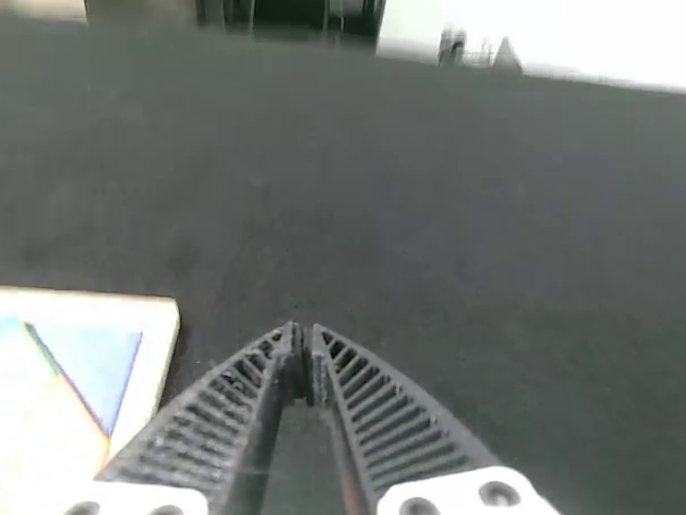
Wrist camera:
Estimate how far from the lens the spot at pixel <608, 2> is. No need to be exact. 1.14 m.
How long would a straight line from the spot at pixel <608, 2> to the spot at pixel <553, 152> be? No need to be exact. Just about 1.05 m.
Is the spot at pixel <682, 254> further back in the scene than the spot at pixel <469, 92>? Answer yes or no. No
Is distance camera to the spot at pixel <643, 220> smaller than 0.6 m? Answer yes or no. Yes
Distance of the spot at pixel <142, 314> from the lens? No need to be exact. About 0.22 m.
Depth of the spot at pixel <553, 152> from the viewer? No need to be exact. It's 0.33 m away.
